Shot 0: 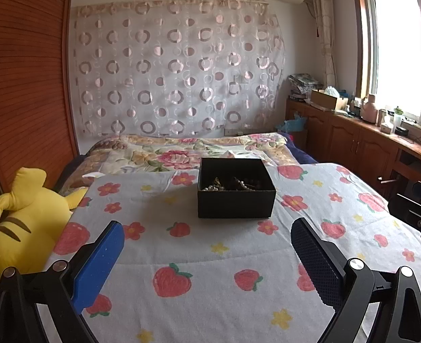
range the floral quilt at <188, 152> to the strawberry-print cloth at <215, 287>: 1.12m
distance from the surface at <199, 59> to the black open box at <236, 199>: 1.95m
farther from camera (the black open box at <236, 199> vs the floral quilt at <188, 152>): The floral quilt
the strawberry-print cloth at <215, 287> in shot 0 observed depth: 0.23m
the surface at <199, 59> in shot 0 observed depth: 1.88m
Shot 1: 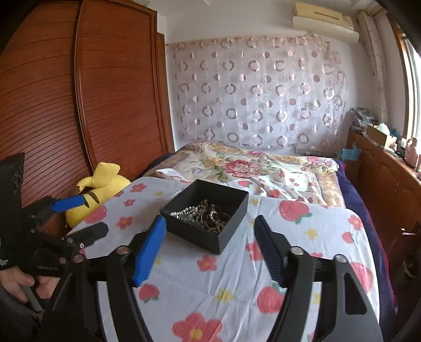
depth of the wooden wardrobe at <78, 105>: 0.57m
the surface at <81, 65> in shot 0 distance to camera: 1.64m
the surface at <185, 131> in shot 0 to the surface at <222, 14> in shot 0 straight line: 1.34m
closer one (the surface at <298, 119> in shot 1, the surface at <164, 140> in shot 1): The surface at <164, 140> in shot 1
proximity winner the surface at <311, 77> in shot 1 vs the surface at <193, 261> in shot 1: The surface at <193, 261> in shot 1
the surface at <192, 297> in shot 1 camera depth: 0.19m
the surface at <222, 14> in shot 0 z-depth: 1.69m
